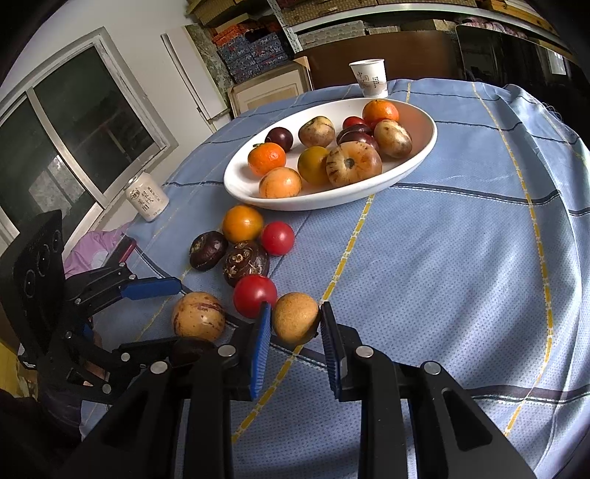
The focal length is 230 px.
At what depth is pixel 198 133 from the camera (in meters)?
1.318

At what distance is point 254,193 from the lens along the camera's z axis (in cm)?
24.7

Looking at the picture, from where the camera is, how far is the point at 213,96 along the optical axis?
128.7 centimetres

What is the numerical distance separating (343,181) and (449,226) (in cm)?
9.3

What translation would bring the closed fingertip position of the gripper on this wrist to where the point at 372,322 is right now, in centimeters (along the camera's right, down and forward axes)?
(4.6, 0.7, 0.1)

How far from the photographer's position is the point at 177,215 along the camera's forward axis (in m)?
0.339

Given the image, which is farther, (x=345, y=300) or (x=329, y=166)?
(x=329, y=166)

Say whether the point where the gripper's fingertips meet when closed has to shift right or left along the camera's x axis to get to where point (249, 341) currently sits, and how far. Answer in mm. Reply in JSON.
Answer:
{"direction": "left", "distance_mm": 20}

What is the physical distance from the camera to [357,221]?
0.608ft

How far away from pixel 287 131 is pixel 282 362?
27.6cm

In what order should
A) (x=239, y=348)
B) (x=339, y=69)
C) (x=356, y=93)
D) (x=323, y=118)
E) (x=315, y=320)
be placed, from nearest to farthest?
(x=239, y=348), (x=315, y=320), (x=323, y=118), (x=356, y=93), (x=339, y=69)

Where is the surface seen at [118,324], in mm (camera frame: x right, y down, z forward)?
(-239, 97, 225)

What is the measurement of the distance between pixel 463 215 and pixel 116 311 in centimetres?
42.5

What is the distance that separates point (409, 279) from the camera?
137mm

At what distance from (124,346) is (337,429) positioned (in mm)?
145

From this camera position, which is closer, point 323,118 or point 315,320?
point 315,320

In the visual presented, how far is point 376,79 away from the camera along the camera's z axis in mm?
329

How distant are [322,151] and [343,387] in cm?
18.7

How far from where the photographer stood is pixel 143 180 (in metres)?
0.332

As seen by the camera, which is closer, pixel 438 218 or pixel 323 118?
pixel 438 218

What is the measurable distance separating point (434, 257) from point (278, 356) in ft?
0.413

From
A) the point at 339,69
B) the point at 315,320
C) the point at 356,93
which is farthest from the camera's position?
the point at 339,69

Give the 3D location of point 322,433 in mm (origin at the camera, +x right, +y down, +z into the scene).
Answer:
(14, 100, 96)

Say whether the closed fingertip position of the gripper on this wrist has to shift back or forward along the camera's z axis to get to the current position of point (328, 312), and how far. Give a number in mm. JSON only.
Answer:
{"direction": "back", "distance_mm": 18}

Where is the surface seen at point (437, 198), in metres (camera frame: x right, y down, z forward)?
(0.122, -0.046, 0.166)

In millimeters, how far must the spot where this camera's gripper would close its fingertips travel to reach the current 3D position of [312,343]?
25

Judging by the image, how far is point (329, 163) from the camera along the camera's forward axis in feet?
0.589
